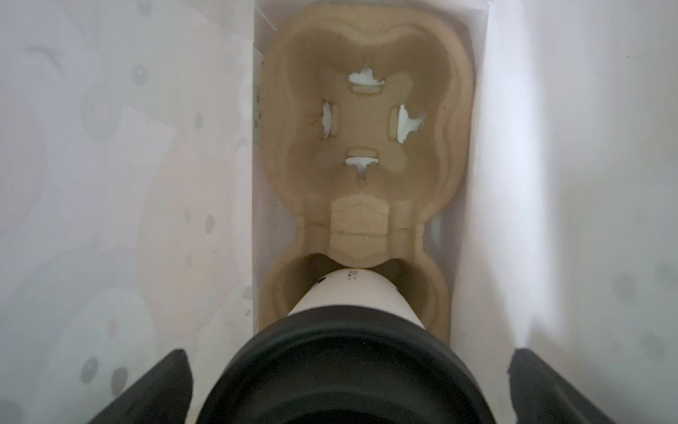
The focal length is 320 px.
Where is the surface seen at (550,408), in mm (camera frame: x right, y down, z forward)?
(49, 42, 77)

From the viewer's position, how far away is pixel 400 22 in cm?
13.7

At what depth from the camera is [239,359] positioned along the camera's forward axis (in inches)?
3.27

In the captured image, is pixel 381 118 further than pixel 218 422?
Yes

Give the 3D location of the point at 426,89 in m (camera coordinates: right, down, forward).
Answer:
(0.043, -0.056, 0.154)

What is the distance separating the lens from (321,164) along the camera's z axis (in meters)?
0.170

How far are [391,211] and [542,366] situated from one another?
88 millimetres

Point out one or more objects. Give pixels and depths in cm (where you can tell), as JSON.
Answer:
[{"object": "white paper cup", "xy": [347, 296]}, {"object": "pulp carrier", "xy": [368, 125], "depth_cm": 16.7}, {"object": "black lid", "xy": [347, 405]}]

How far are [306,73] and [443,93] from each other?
2.61 inches

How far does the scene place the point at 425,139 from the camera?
0.157 m

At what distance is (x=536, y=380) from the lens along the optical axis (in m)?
0.083

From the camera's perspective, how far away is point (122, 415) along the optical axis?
7.5cm

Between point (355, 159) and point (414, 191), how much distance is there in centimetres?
3.5

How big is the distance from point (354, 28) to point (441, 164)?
7.1 centimetres

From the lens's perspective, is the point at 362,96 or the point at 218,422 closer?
the point at 218,422

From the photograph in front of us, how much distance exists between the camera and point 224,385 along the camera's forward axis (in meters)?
0.082

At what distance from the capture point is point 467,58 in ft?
0.456
